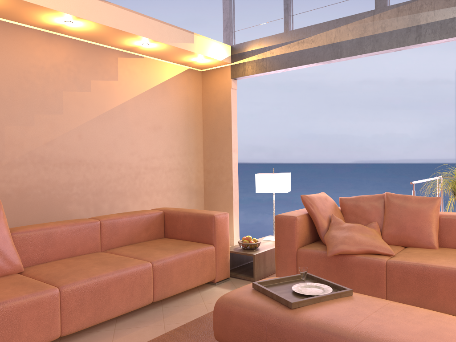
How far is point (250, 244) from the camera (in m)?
3.97
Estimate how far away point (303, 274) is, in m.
2.54
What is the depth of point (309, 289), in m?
2.37
